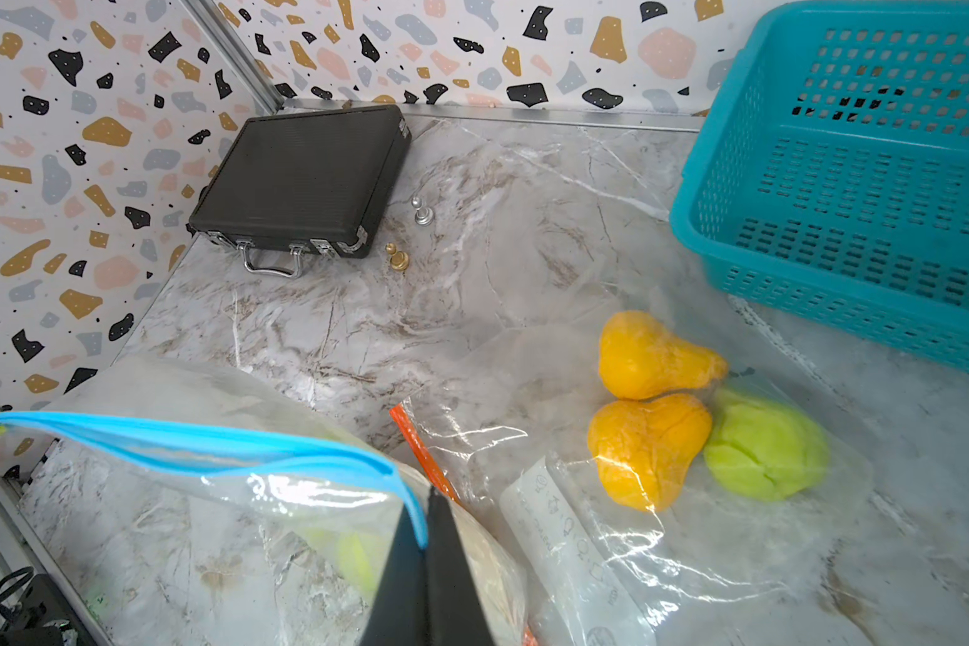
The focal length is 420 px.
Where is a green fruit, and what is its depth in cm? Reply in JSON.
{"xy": [764, 452], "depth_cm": 27.3}
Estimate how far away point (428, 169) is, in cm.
59.1
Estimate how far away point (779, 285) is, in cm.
32.5
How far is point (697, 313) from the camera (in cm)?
38.5
